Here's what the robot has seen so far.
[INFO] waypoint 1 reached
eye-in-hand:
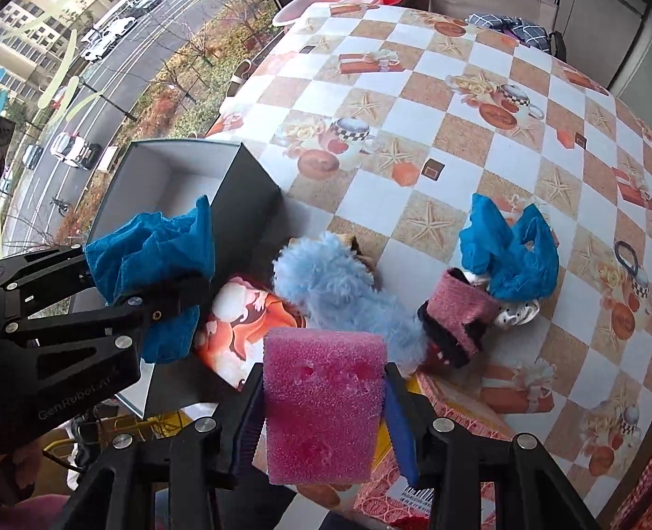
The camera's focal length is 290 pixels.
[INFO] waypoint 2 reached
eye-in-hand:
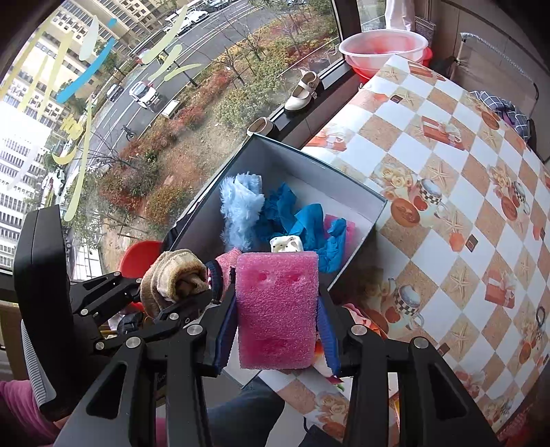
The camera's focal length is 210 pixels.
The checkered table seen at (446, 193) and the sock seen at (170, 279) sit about 38.9 cm from each other.
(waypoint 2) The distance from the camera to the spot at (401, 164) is 29.5 cm.
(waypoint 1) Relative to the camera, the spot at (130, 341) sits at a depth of 8.4 cm.
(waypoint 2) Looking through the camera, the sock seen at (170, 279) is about 14.2 cm away.
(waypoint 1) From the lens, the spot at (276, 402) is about 9.6 cm away.
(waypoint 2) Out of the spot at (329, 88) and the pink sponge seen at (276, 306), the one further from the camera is the spot at (329, 88).
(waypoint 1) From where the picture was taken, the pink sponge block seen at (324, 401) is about 9.7 cm away.
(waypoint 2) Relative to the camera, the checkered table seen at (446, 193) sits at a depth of 26.0 cm.
